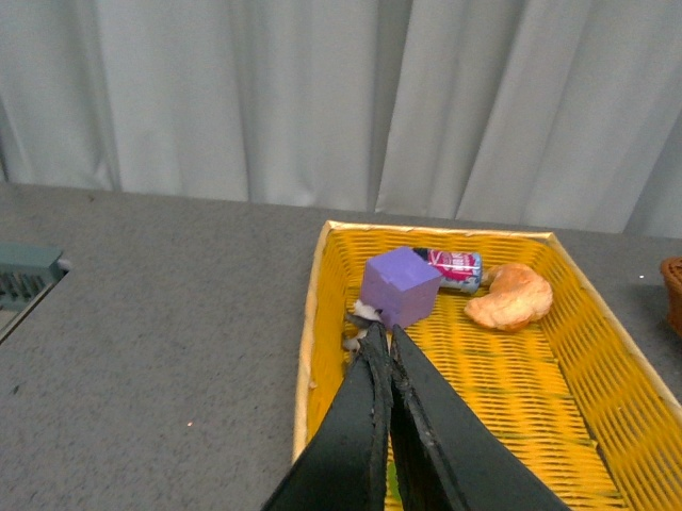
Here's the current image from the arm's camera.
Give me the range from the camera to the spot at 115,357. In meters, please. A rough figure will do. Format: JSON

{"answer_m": 0.41}

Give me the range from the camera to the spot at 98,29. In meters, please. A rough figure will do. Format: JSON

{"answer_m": 0.54}

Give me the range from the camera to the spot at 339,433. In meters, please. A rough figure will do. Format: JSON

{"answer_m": 0.07}

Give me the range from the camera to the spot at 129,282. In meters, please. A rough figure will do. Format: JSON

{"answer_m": 0.50}

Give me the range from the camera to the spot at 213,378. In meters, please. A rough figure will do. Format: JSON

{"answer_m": 0.40}

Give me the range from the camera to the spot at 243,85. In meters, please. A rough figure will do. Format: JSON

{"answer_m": 0.57}

